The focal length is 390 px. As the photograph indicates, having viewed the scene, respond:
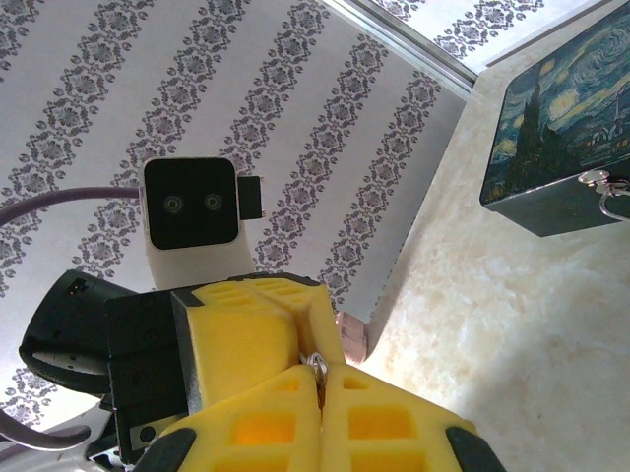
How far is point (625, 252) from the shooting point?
0.338 metres

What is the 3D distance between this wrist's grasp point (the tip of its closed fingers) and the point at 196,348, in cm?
4.3

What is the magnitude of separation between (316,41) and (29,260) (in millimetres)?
629

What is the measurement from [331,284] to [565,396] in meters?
0.473

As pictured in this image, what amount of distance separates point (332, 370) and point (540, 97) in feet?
1.400

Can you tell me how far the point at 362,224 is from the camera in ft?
2.530

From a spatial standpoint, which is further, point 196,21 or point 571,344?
point 196,21

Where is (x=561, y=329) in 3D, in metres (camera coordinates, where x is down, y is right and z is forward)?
(0.085, 0.232, 0.362)

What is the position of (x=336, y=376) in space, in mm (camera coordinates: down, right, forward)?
(29, 5, 84)

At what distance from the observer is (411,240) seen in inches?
27.61

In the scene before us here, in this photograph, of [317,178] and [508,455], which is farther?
[317,178]

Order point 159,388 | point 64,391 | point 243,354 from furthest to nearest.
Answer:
1. point 64,391
2. point 159,388
3. point 243,354

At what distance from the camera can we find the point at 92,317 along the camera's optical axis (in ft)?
0.716

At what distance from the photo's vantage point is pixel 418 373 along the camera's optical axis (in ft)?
1.707

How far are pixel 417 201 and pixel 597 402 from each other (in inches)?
21.04

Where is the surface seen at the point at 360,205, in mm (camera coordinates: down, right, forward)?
(-70, 90, 768)

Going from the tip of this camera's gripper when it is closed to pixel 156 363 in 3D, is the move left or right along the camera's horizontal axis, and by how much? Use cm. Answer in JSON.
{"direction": "left", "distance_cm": 6.7}

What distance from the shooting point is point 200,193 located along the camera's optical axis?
0.589ft

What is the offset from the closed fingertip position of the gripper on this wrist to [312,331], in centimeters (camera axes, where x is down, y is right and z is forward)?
(-1.0, -0.1, 1.5)

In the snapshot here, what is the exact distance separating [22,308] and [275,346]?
27.68 inches

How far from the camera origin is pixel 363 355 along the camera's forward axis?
65.6cm

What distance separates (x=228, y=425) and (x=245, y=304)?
0.059m

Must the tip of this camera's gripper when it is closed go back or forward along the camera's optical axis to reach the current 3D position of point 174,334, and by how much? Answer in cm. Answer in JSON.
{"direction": "forward", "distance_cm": 7.2}

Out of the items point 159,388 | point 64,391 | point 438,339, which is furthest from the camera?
point 64,391

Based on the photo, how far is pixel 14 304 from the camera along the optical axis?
24.52 inches

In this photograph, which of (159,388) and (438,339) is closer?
(159,388)

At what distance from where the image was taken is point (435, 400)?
1.539ft
